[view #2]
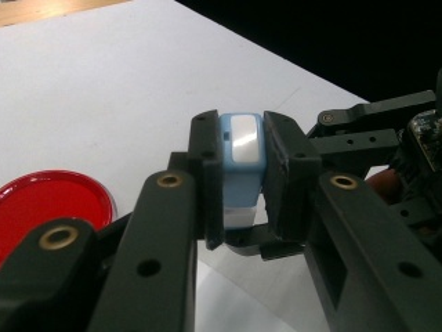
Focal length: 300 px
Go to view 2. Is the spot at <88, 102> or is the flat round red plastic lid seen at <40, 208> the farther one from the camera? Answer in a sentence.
Checking the spot at <88, 102> against the flat round red plastic lid seen at <40, 208>, the farther from the camera turns out to be the spot at <88, 102>.

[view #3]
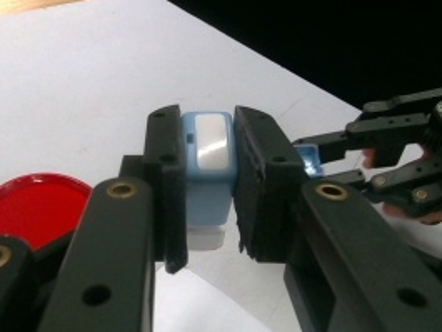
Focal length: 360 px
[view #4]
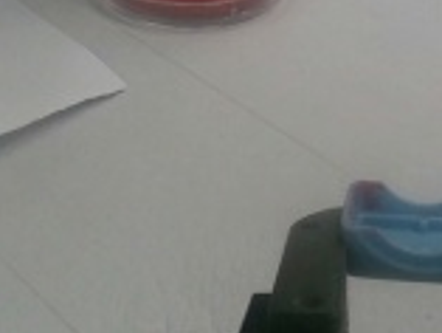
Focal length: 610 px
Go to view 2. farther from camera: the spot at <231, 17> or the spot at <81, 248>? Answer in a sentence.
Ranking the spot at <231, 17> and the spot at <81, 248> by depth, the farther comes out as the spot at <231, 17>.

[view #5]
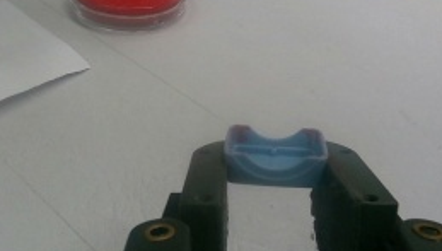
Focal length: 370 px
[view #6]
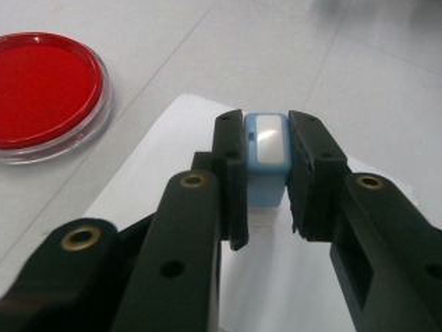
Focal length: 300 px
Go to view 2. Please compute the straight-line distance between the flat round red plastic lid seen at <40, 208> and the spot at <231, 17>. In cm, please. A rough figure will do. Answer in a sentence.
The Euclidean distance from the flat round red plastic lid seen at <40, 208> to the spot at <231, 17> measures 69cm.

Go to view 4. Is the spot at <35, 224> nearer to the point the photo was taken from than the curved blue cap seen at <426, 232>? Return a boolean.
false

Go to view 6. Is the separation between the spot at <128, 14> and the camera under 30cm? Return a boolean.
true

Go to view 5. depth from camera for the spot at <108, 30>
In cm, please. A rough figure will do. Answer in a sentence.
In camera coordinates, the spot at <108, 30> has a depth of 25cm.

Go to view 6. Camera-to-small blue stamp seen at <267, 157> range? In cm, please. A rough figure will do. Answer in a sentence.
The camera sees the small blue stamp seen at <267, 157> at a depth of 10cm.

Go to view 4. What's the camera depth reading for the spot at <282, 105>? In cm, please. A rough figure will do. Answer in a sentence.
Along the camera's viewing axis, the spot at <282, 105> is 22cm out.

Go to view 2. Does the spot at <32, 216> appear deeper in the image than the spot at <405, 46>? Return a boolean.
false

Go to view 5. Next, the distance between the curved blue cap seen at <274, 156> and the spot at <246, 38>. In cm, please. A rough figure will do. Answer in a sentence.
distance from the curved blue cap seen at <274, 156> to the spot at <246, 38> is roughly 19cm

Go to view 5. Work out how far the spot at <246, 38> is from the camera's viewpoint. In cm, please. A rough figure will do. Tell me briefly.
The camera is separated from the spot at <246, 38> by 26cm.

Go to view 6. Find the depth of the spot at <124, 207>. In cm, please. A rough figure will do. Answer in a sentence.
Relative to the camera, the spot at <124, 207> sits at a depth of 15cm.

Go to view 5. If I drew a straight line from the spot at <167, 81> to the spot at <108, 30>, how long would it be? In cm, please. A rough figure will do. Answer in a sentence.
The distance of the spot at <167, 81> from the spot at <108, 30> is about 6cm.

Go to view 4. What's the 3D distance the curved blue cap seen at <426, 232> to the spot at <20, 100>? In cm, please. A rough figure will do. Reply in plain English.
Straight-line distance, the curved blue cap seen at <426, 232> to the spot at <20, 100>: 17cm.

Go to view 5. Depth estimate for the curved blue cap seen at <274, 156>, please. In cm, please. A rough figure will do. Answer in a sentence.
The curved blue cap seen at <274, 156> has a depth from the camera of 8cm.

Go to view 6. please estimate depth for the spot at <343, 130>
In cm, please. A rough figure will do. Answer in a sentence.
The picture puts the spot at <343, 130> at a depth of 18cm.

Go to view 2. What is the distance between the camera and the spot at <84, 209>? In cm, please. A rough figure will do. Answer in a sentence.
The spot at <84, 209> has a depth from the camera of 19cm.

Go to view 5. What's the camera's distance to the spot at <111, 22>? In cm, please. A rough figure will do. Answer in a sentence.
Relative to the camera, the spot at <111, 22> sits at a depth of 25cm.

